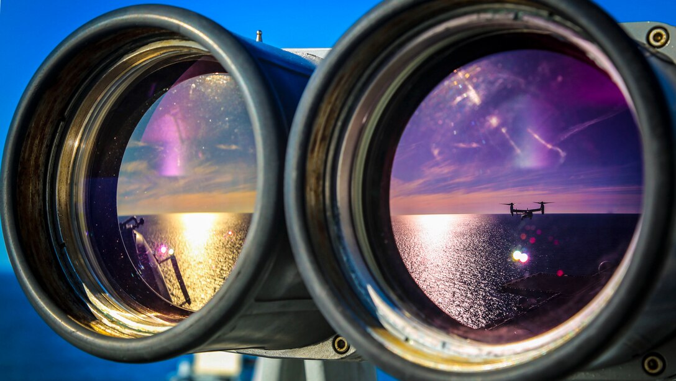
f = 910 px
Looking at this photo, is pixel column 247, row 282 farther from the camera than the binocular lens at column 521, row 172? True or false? False
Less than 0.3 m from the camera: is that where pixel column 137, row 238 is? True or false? False
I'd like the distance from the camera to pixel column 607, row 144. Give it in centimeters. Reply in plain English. From the viewpoint of this photo, pixel column 607, row 144 is 34.7 cm away.
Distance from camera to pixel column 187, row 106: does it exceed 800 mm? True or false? False
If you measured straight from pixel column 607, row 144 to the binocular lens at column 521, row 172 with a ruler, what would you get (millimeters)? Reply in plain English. The vector from pixel column 607, row 144 to the binocular lens at column 521, row 172 has a length of 34 mm.
